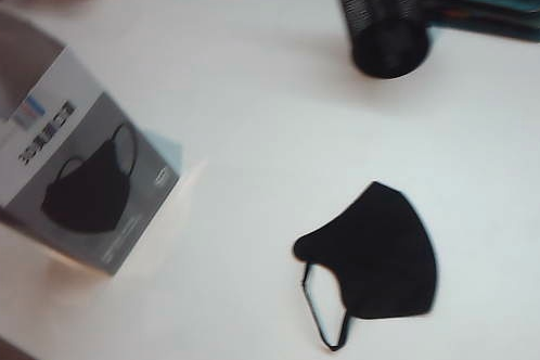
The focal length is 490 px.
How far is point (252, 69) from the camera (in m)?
0.559
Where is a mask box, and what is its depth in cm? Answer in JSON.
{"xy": [75, 178], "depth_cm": 39.5}
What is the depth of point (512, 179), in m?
0.420
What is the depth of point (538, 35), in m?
0.486
